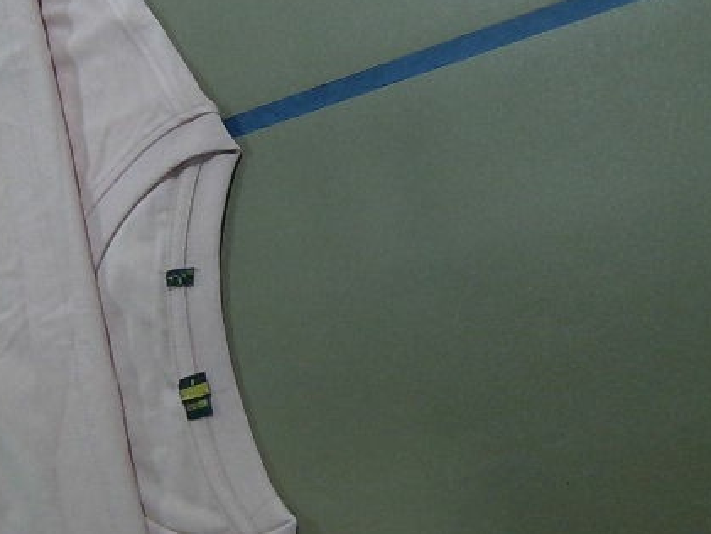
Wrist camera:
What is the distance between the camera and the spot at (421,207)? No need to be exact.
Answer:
31 centimetres.
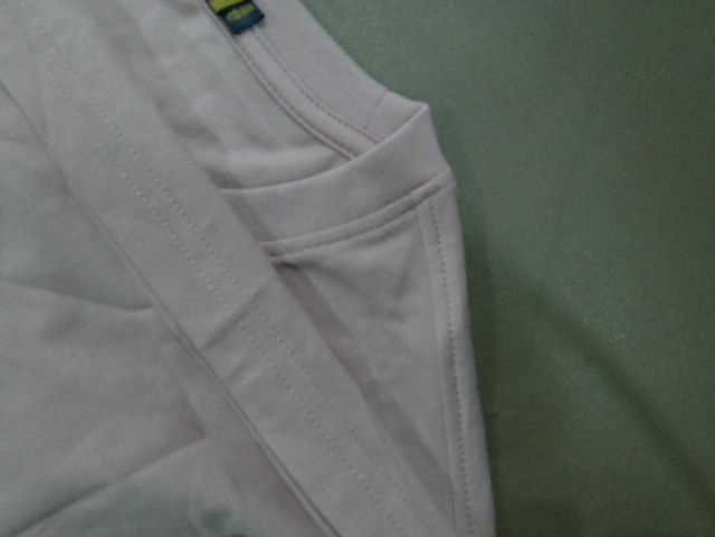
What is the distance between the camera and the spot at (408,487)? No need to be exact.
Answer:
14 centimetres.
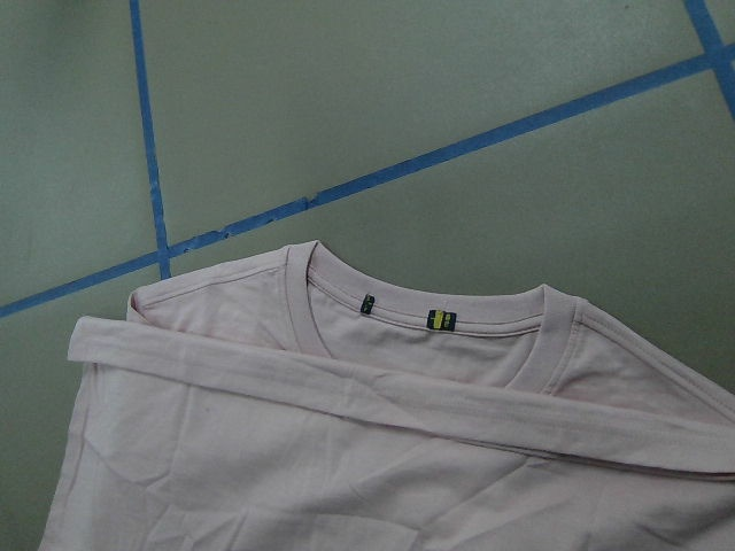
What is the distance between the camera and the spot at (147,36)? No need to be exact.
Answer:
47 centimetres.
